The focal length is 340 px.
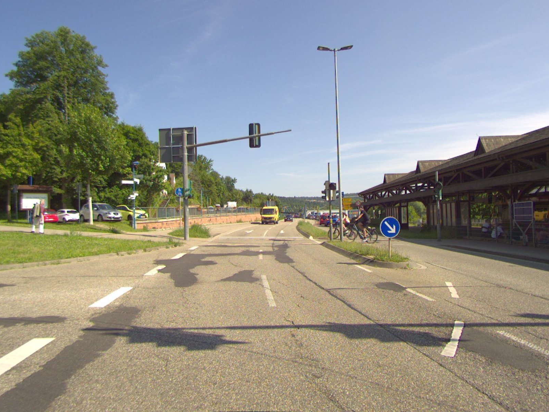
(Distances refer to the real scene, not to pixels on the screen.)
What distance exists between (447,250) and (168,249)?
11.3m

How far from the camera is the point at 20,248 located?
10877 millimetres

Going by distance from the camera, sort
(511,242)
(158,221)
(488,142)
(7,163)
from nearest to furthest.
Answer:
(511,242) → (7,163) → (488,142) → (158,221)

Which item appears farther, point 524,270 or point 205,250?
point 205,250

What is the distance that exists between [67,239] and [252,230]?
16315 millimetres

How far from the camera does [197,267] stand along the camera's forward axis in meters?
9.24

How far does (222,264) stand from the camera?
32.3ft

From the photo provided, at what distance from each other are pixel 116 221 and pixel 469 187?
82.2 ft

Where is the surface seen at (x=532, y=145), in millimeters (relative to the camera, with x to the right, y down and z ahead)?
(12486, -2806, 17135)

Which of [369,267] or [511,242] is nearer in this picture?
[369,267]

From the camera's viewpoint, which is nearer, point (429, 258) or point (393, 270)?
point (393, 270)

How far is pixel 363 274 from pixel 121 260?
296 inches

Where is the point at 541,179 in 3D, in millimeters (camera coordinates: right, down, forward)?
(12819, -1238, 16945)

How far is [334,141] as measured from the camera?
660 inches

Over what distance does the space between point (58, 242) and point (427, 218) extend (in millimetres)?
24290

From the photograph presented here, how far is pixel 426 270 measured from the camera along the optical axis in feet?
29.7

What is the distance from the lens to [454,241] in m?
18.0

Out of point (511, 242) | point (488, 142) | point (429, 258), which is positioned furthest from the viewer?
point (488, 142)

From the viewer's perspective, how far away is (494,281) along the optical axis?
25.4 ft

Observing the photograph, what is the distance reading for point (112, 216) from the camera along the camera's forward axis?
2594 cm

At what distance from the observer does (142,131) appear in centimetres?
4837

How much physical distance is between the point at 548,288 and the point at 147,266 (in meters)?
9.48

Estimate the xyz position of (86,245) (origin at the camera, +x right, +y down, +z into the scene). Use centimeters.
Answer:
(-720, 145, 1254)
